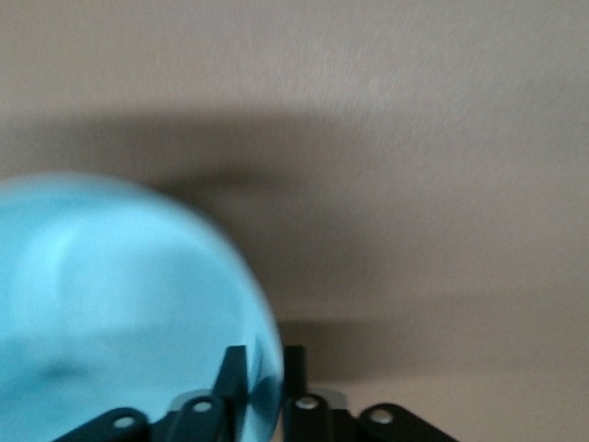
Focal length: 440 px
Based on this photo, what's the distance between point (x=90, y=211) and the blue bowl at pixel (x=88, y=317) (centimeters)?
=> 4.2 centimeters
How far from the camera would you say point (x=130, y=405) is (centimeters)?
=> 17.4 centimeters
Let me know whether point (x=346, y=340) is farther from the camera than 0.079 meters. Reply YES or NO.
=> YES
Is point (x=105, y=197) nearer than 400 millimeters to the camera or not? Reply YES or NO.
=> YES
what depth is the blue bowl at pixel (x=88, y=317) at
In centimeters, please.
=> 16.8 centimeters
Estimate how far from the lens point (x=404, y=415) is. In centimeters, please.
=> 11.1 centimeters
